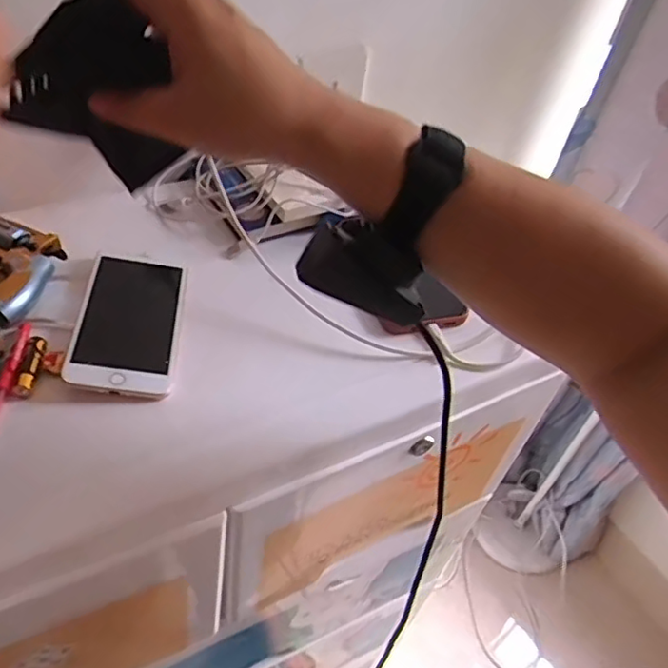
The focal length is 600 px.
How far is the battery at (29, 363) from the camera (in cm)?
42.2
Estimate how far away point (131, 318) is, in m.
0.458
